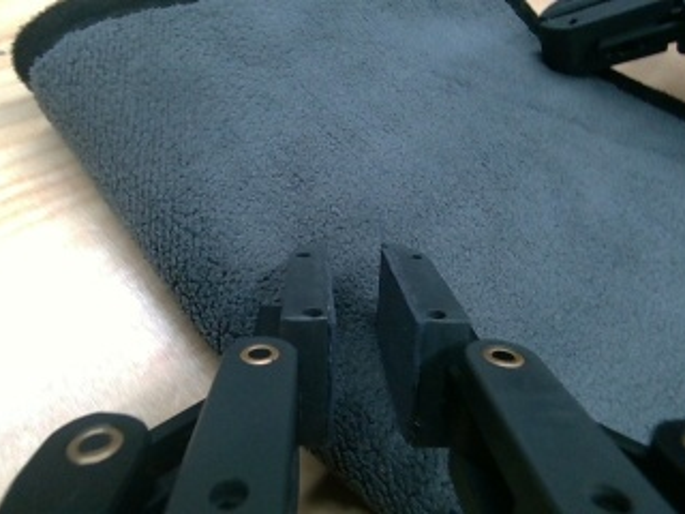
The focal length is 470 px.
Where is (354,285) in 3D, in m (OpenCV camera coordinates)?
(0.002, 0.006, 0.105)

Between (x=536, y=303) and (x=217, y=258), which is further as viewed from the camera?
(x=536, y=303)

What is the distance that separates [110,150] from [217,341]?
51mm

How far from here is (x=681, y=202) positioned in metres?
0.177

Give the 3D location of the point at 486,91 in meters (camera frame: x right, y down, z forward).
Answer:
(0.055, -0.064, 0.183)

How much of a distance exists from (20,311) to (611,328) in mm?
145

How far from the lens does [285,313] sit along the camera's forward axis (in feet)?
0.242

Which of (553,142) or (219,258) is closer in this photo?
(219,258)

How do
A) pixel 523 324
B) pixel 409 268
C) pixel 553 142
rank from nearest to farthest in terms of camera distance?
pixel 409 268 → pixel 523 324 → pixel 553 142

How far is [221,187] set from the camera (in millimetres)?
114

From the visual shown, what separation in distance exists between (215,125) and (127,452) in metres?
0.094

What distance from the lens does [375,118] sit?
0.522ft

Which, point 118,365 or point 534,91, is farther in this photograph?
point 534,91

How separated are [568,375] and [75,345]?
0.108 metres

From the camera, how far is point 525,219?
149mm

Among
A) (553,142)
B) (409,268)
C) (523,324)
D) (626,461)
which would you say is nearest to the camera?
(626,461)

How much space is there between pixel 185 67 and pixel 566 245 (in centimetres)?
12.6

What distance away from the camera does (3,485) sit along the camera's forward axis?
0.082 meters

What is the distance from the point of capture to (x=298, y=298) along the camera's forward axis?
0.258ft

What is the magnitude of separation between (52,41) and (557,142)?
0.166 m

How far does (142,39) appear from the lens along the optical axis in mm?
123

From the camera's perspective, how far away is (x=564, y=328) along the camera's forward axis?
119 millimetres

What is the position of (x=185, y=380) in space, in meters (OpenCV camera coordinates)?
(-0.035, 0.027, 0.100)
